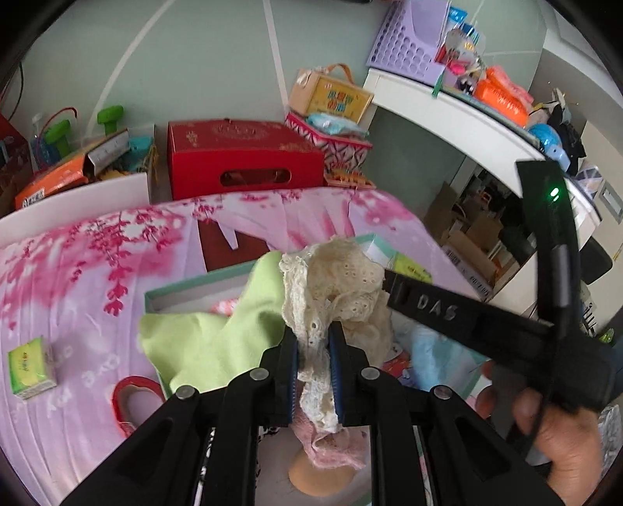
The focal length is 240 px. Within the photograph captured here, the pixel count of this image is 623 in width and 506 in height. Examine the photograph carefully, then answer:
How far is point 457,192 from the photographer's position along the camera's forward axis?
1.454 m

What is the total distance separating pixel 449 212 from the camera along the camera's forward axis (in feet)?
4.404

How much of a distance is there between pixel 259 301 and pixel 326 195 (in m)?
0.318

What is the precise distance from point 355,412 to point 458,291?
0.364 m

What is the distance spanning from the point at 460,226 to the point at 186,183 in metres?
1.582

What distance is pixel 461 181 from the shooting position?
1.402 m

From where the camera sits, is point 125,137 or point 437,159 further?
point 437,159

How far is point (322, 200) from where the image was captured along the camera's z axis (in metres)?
0.400

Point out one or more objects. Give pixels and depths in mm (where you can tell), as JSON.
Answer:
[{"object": "cream lace", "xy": [343, 280]}, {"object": "pink cloth", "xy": [331, 448], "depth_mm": 126}, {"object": "green cloth", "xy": [206, 343], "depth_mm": 144}, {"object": "floral bedsheet", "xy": [78, 273]}, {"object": "small green pack", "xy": [31, 368]}, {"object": "box", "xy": [187, 290], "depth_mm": 199}]

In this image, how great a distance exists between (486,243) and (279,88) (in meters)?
1.408

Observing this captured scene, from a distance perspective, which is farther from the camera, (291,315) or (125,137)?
(125,137)

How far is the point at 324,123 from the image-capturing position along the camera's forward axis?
0.504m

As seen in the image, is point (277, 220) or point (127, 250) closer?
point (127, 250)

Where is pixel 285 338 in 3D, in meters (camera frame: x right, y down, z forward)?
(-0.011, 0.031, 0.102)

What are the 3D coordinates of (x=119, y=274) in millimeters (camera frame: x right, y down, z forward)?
(-206, 7, 198)

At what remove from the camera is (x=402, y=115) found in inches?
20.40

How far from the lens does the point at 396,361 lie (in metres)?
0.194

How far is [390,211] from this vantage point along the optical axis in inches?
17.64
